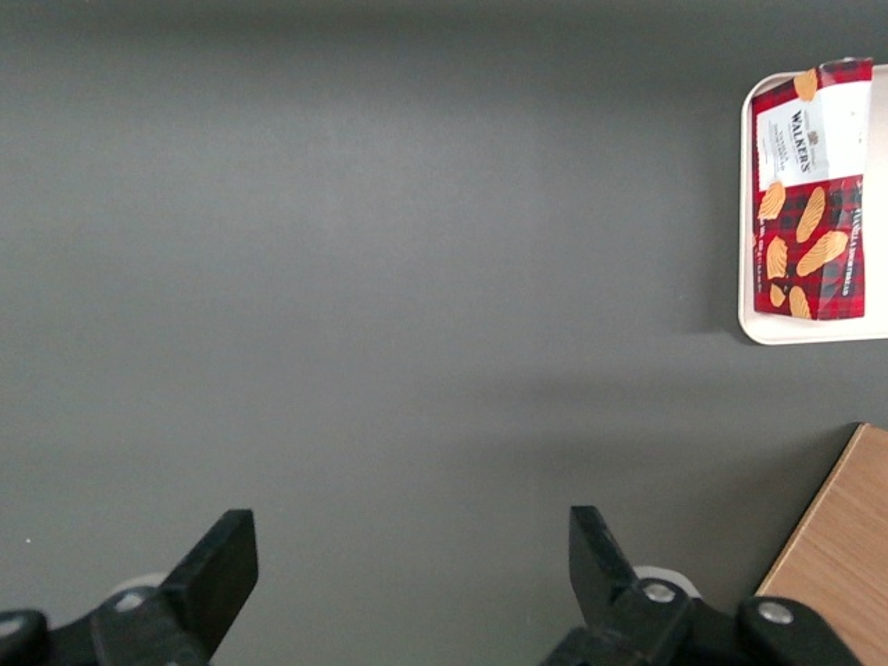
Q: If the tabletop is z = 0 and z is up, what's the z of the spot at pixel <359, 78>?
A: Its height is 0.0 centimetres.
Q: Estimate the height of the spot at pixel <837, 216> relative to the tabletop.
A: Its height is 10.3 centimetres.
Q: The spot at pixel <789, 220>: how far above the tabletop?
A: It's 5.1 centimetres up.
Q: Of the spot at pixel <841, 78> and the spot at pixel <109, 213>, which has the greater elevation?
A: It's the spot at pixel <841, 78>.
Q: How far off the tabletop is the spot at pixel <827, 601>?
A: It's 8.8 centimetres up.
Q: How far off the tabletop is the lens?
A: The camera is at 56.6 centimetres.
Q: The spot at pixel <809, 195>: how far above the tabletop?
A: Its height is 7.5 centimetres.
